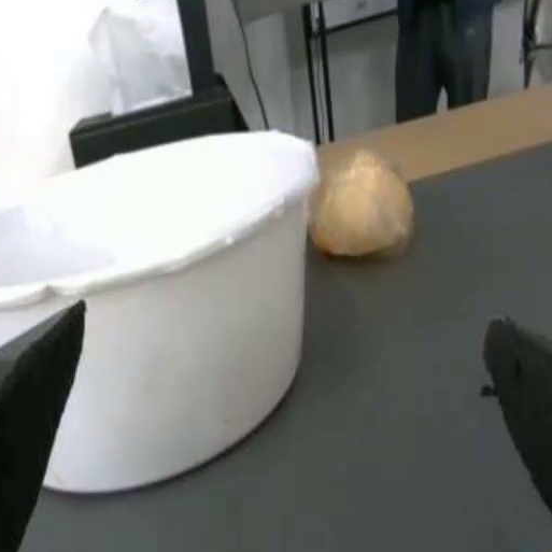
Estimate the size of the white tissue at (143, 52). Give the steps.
Actual size ≈ 10.6 cm
Opposite edges: (100, 64), (183, 42)
Size in pixels = √((183 − 100)² + (64 − 42)²) = 86 px
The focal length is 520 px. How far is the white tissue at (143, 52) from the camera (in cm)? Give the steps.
Depth = focal length × actual size / size in pixels = 520 × 10.6 / 86 = 64.1 cm
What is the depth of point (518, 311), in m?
0.309
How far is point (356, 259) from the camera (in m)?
0.412
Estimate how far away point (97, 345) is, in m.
0.212
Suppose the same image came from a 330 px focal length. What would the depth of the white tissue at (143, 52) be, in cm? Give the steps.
Depth = focal length × actual size / size in pixels = 330 × 10.6 / 86 = 40.7 cm
